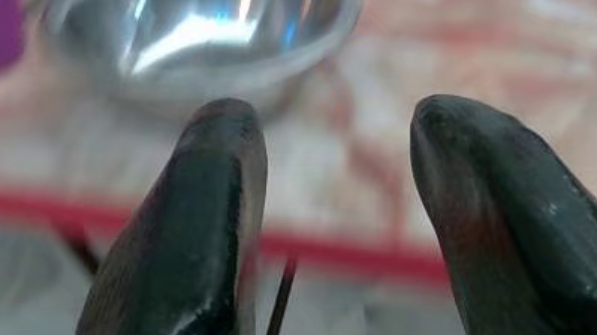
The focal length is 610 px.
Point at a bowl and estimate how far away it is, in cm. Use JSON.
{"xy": [196, 23], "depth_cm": 28.2}
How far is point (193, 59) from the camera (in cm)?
27.4
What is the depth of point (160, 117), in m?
0.230
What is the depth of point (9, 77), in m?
0.282
